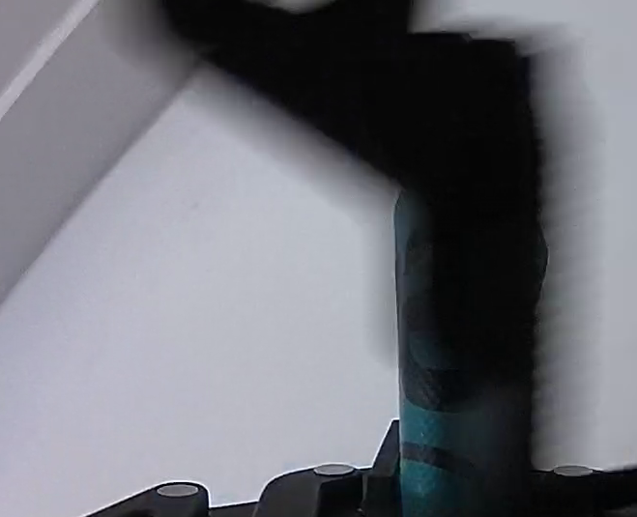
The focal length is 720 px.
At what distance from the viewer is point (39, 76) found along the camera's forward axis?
4.694 ft

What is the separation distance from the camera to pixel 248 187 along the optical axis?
1285 mm

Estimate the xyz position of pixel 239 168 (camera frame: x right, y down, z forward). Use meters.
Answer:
(-0.149, -0.165, 1.329)

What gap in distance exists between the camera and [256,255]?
1.201 m

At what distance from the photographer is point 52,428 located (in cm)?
145.2

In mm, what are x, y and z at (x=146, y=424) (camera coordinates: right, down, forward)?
(-314, 290, 1237)

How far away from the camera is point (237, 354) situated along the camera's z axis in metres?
1.140

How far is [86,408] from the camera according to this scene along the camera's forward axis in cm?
138.9

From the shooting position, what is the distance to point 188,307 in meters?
1.274

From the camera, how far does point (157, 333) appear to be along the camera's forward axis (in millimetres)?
1306

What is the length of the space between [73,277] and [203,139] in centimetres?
46.7

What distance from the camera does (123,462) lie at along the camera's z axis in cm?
124.5

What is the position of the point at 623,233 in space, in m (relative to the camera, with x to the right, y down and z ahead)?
(0.376, -0.032, 0.836)
